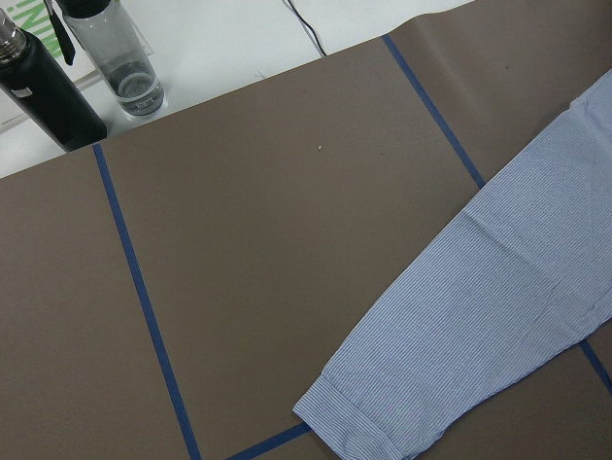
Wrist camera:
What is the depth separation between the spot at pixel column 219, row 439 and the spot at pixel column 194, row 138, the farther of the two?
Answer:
About 121 millimeters.
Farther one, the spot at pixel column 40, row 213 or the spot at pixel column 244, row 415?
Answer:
The spot at pixel column 40, row 213.
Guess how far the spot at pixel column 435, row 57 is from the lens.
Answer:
About 595 millimeters.
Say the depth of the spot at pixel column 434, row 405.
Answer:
About 443 millimeters.
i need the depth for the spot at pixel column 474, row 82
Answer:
About 580 millimeters.
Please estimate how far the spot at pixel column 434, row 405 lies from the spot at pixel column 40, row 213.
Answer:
About 485 millimeters.
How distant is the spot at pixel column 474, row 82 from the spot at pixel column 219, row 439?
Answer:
About 514 millimeters.
